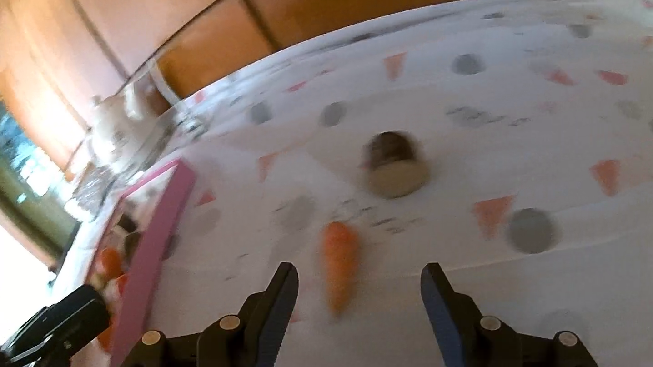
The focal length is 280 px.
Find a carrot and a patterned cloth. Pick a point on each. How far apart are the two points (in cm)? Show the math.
Carrot: at (339, 240), depth: about 15.5 cm
Patterned cloth: at (569, 125), depth: about 15.5 cm
Gap in the image plane: about 18.0 cm
Depth gap = 15.5 - 15.5 = 0.0 cm
Straight-line distance = sqrt(gap in the image plane^2 + depth gap^2) = sqrt(18.0^2 + 0.0^2) = 18.0 cm
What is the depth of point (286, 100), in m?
0.287
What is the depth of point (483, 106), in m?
0.197
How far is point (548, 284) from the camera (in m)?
0.107
